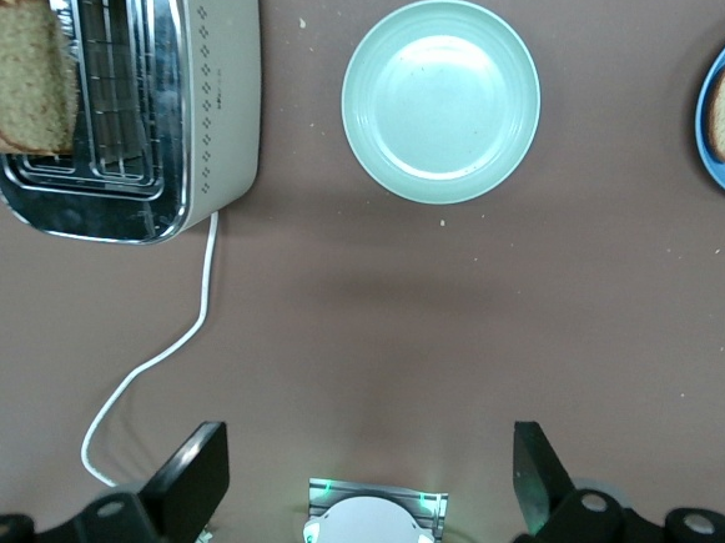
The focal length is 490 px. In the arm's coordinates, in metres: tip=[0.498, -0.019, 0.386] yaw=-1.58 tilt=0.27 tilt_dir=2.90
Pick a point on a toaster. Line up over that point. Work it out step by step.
Toaster: at (159, 19)
Going straight down, the gripper lands at: (415, 184)
Gap right in the picture ~ -0.164 m
Gap up in the picture ~ 0.151 m
Picture right, in the arm's axes = (cos(yaw), sin(yaw)) = (cos(-1.58), sin(-1.58)) = (-0.009, -1.000)
Picture up, in the arm's axes = (-sin(yaw), cos(yaw)) = (1.000, -0.009)
Move = gap right * picture right + gap up * picture up = -0.164 * (-0.009, -1.000) + 0.151 * (1.000, -0.009) = (0.152, 0.163) m
Goal = tip + move = (0.498, -0.019) + (0.152, 0.163) = (0.650, 0.144) m
Length of the move = sqrt(0.152**2 + 0.163**2) = 0.223 m
Lined up before the move (within 0.02 m)? 0.223 >= 0.02, so no
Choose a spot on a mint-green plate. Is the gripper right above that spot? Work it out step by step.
Mint-green plate: at (442, 92)
Going straight down, the gripper lands at: (415, 184)
Gap right in the picture ~ 0.029 m
Gap up in the picture ~ 0.092 m
Picture right, in the arm's axes = (cos(yaw), sin(yaw)) = (cos(-1.58), sin(-1.58)) = (-0.009, -1.000)
Picture up, in the arm's axes = (-sin(yaw), cos(yaw)) = (1.000, -0.009)
Move = gap right * picture right + gap up * picture up = 0.029 * (-0.009, -1.000) + 0.092 * (1.000, -0.009) = (0.092, -0.030) m
Goal = tip + move = (0.498, -0.019) + (0.092, -0.030) = (0.590, -0.049) m
Length of the move = sqrt(0.092**2 + (-0.030)**2) = 0.097 m
Lined up (within 0.02 m)? 0.097 >= 0.02, so no
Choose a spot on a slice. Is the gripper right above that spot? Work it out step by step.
Slice: at (38, 68)
Going straight down, the gripper lands at: (415, 184)
Gap right in the picture ~ -0.256 m
Gap up in the picture ~ 0.124 m
Picture right, in the arm's axes = (cos(yaw), sin(yaw)) = (cos(-1.58), sin(-1.58)) = (-0.009, -1.000)
Picture up, in the arm's axes = (-sin(yaw), cos(yaw)) = (1.000, -0.009)
Move = gap right * picture right + gap up * picture up = -0.256 * (-0.009, -1.000) + 0.124 * (1.000, -0.009) = (0.126, 0.255) m
Goal = tip + move = (0.498, -0.019) + (0.126, 0.255) = (0.624, 0.236) m
Length of the move = sqrt(0.126**2 + 0.255**2) = 0.284 m
Lined up (within 0.02 m)? 0.284 >= 0.02, so no
